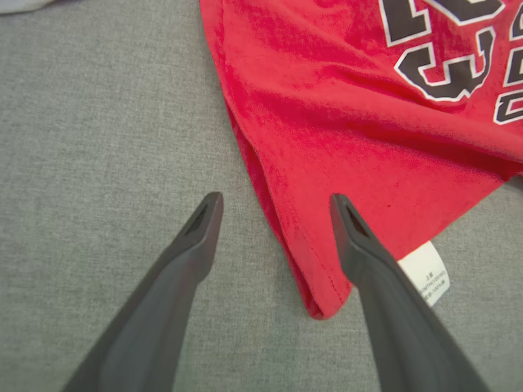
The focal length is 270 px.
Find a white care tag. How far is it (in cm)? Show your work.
Pixel: (425, 272)
Edges: (413, 251), (442, 294)
Apparent size = sqrt((442 - 413)^2 + (294 - 251)^2) = 52 px
True size ≈ 3.1 cm
Depth = focal length * true size / apparent size = 270 * 3.1 / 52 = 16.1 cm
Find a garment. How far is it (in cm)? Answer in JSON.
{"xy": [378, 136], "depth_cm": 16.9}
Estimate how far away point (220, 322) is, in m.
0.127
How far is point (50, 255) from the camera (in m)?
0.118
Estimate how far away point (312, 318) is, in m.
0.138
